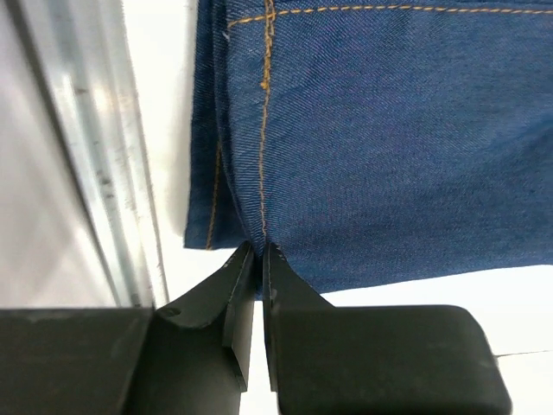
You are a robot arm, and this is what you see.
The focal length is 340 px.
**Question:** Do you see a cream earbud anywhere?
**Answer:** no

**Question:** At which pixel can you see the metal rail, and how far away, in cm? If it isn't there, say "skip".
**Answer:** (95,164), 20 cm

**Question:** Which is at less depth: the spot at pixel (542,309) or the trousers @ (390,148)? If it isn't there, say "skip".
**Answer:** Should be the trousers @ (390,148).

